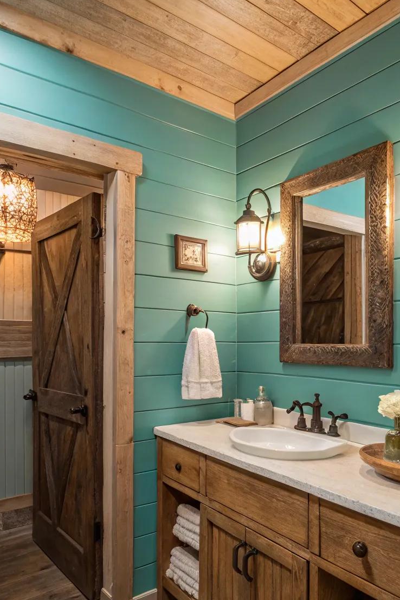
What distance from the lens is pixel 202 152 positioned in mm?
2362

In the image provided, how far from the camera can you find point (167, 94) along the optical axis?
7.37 ft

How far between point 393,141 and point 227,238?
0.98m

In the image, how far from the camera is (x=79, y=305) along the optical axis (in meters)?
2.23

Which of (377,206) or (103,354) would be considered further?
(103,354)

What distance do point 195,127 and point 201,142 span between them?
8 centimetres

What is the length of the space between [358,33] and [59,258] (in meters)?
1.83

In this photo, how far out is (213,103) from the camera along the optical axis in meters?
2.42

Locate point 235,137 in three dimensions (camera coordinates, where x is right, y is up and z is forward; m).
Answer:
(0.21, 0.93, 2.52)

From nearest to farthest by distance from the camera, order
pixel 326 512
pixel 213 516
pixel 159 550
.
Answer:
pixel 326 512 → pixel 213 516 → pixel 159 550

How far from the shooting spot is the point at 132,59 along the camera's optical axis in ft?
6.94

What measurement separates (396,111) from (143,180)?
1133 mm

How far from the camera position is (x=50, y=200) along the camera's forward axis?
11.3 feet

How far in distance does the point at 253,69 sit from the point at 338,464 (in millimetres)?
1912

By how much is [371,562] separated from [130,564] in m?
1.27

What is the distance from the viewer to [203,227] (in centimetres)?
232

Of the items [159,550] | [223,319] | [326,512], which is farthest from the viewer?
[223,319]

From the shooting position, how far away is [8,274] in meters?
3.16

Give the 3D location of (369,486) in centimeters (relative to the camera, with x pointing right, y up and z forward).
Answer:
(50, -55, 118)

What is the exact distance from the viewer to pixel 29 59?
1.83 m

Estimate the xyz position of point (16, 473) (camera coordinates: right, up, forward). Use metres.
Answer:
(-1.34, -1.27, 2.95)

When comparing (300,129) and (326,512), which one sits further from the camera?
(300,129)
